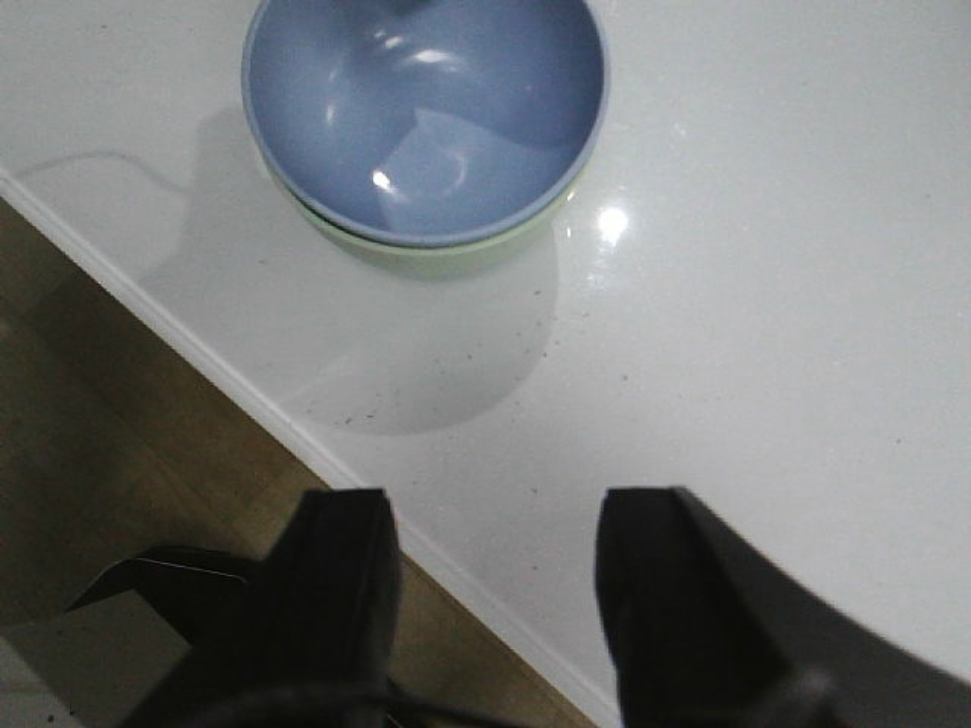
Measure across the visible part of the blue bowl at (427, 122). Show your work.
Real span ≈ 12.9 cm
Edges: (251, 124), (597, 124)
Span in pixels = 597 − 251 = 346 px
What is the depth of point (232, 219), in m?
0.346
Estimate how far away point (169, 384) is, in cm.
111.9
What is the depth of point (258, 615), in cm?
8.7
